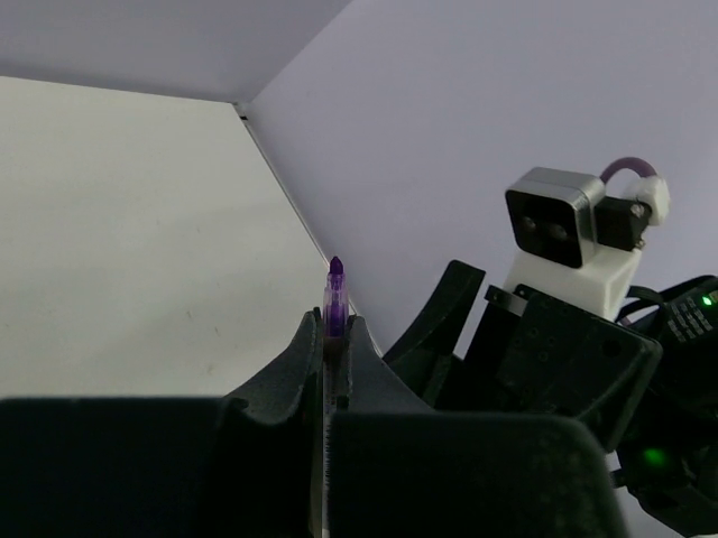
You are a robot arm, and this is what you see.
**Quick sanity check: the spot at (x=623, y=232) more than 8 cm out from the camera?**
Yes.

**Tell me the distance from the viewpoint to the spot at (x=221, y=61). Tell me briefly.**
It's roughly 62 cm from the lens.

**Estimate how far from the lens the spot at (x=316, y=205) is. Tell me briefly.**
Somewhere near 78 cm.

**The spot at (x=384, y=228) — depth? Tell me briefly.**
About 74 cm from the camera.

